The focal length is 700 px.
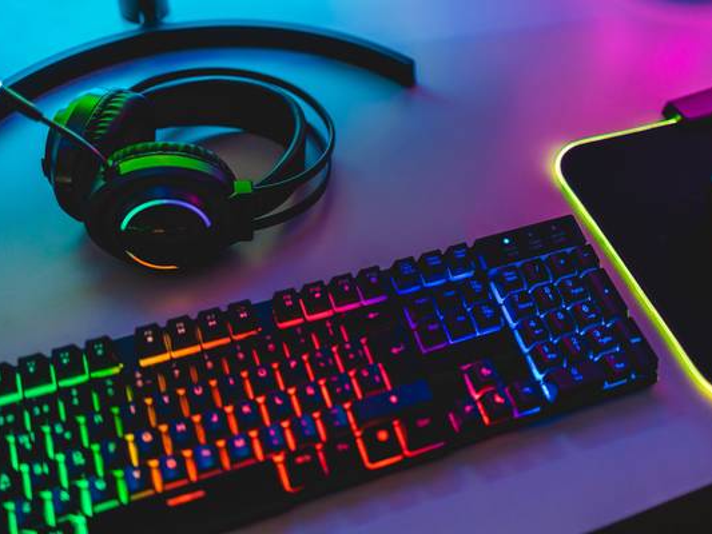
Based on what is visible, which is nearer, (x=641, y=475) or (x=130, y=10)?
(x=641, y=475)

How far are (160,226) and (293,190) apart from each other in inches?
4.8

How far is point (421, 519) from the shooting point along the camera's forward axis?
1.51 feet

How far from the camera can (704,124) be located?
2.29ft

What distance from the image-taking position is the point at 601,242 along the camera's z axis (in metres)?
0.61

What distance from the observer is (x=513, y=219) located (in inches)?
24.8

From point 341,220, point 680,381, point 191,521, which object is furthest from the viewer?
point 341,220

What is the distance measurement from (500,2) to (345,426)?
60cm

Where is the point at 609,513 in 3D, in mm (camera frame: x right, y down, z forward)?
(167, 163, 459)

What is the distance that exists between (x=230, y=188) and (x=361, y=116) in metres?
0.22

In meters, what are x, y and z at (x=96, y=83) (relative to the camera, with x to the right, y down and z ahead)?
(-0.27, -0.19, 0.74)

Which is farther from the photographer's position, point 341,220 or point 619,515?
point 341,220

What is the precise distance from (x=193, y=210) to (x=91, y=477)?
8.1 inches

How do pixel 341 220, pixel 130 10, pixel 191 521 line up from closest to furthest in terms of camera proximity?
pixel 191 521 → pixel 341 220 → pixel 130 10

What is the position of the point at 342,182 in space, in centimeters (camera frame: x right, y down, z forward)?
(-1, -8, 66)

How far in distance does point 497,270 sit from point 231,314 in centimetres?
21

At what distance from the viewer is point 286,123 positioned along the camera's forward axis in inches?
26.4

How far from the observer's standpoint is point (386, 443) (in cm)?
47

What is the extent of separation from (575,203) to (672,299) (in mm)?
127

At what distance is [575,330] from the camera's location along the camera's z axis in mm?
515

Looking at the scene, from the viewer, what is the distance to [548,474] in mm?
480

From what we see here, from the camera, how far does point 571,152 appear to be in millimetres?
682
